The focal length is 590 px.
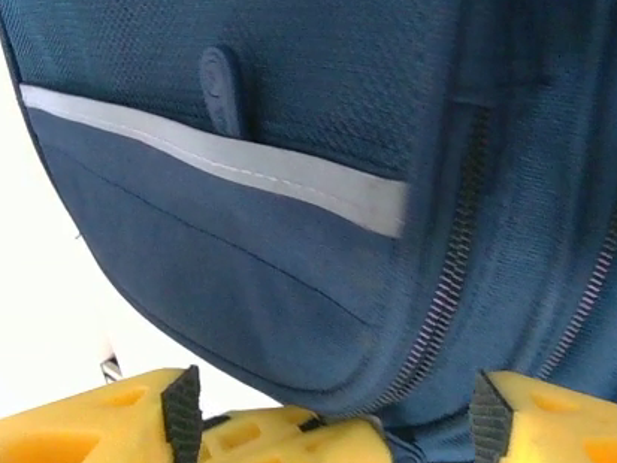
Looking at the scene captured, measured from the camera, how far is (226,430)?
155mm

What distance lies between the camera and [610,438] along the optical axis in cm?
7.1

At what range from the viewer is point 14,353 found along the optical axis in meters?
0.731

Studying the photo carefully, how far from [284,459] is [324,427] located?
0.015m

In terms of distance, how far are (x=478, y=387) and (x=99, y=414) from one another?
5.5 centimetres

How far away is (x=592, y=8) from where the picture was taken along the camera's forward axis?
90 millimetres

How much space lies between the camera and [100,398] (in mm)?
81

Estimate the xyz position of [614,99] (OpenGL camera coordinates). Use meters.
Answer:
(0.053, 0.023, -0.097)

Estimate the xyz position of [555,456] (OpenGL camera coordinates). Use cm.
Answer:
(2.7, -2.5, -6.6)

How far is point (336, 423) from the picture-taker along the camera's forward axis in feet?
0.484

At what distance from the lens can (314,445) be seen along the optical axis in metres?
0.139

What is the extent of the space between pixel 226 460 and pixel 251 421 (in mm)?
16

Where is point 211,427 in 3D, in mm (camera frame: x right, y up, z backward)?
(-25, -51, -159)

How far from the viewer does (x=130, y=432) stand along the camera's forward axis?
0.071 meters

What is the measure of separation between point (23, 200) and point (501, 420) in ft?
2.439

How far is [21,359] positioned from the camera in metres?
0.738

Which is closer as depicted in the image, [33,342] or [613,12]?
[613,12]

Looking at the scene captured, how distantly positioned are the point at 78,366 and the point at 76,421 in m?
0.770

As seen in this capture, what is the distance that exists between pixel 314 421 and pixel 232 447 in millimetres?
21
